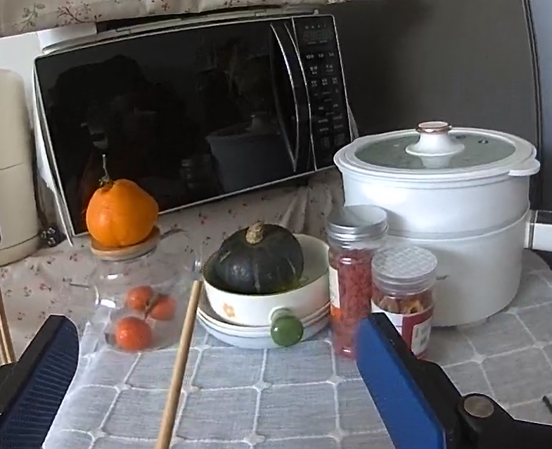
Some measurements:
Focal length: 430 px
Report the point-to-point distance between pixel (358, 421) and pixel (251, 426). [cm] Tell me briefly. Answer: roughly 9.2 cm
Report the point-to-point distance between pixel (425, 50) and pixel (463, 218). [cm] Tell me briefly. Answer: Just about 43.3 cm.
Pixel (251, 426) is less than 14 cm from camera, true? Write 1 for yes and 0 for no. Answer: 0
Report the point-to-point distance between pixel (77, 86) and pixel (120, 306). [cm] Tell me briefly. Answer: Roughly 27.0 cm in a straight line.
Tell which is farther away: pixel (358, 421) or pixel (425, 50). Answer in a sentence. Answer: Pixel (425, 50) is farther.
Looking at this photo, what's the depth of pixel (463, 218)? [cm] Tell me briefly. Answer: About 37.4 cm.
